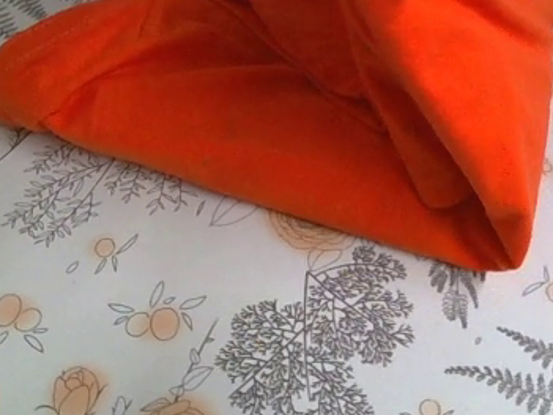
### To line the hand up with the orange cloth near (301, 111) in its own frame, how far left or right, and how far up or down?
0.5 centimeters right, 3.7 centimeters down

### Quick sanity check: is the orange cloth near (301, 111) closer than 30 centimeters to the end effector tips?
yes

